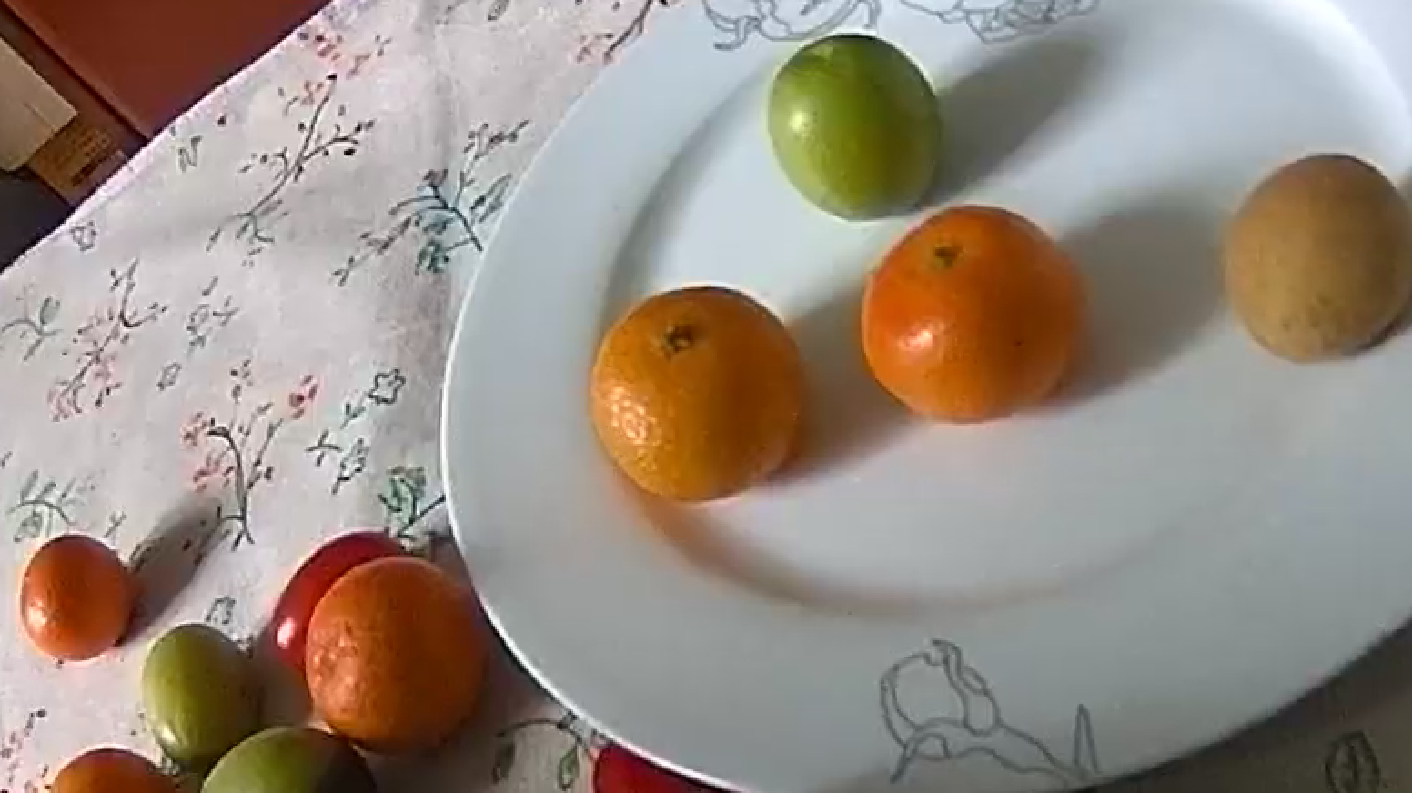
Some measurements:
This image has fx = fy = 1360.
**Question:** If you spun the picture half a turn, which of the brown kiwi or the green fruit at (x=856, y=126) would sit lower in the frame?
**Answer:** the green fruit

**Question:** To help someone find the green fruit at (x=856, y=126), should I tell them to look right of the brown kiwi in the image?
**Answer:** no

**Question:** To keep the green fruit at (x=856, y=126) from colliding with the brown kiwi, which sideways direction in the image should it not be moved, left or right?
**Answer:** right

